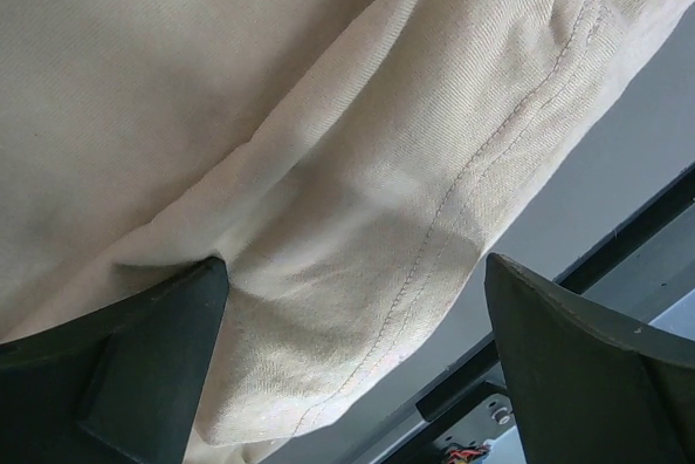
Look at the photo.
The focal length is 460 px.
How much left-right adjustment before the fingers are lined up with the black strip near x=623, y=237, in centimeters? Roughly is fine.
17 centimeters to the right
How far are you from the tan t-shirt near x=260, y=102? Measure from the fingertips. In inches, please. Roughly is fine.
2 inches
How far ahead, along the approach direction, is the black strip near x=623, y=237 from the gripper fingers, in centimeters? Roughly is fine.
9 centimeters
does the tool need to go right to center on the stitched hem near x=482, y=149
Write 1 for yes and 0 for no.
1
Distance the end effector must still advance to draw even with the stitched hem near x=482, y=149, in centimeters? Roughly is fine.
2 centimeters
